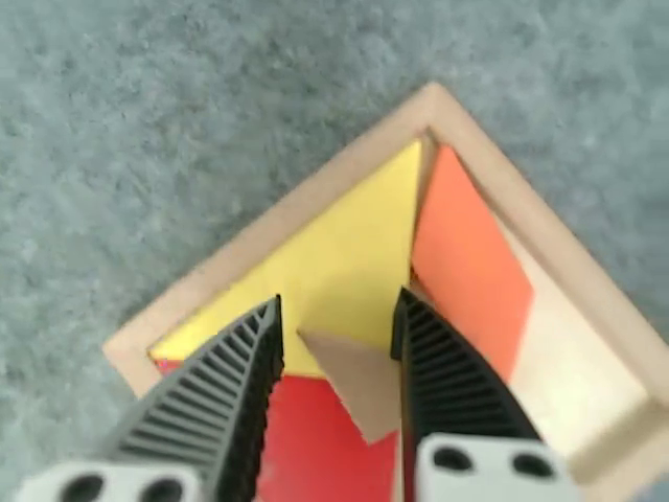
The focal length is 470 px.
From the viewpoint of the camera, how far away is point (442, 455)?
7.5 cm

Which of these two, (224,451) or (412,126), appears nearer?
(224,451)

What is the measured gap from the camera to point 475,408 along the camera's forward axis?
8.7 cm

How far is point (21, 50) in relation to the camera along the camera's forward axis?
0.480 feet

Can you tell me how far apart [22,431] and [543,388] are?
0.158m

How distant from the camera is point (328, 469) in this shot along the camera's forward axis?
0.132m

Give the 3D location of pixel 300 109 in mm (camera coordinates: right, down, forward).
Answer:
(-10, -43, 142)

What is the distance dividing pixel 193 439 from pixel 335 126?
96 mm

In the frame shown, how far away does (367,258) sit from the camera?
0.132m

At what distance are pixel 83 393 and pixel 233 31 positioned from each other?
119mm

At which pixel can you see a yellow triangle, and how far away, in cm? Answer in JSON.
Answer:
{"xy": [335, 251], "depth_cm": 13.3}

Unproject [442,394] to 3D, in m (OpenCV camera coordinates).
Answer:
(0.021, 0.027, 0.091)

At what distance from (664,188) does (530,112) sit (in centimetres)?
4.5

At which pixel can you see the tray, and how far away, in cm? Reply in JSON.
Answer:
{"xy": [261, 225], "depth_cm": 13.4}

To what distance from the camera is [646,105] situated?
138mm

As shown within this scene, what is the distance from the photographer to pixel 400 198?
13.2 cm

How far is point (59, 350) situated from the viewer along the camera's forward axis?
0.145m

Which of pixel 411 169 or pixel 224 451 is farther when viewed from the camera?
pixel 411 169
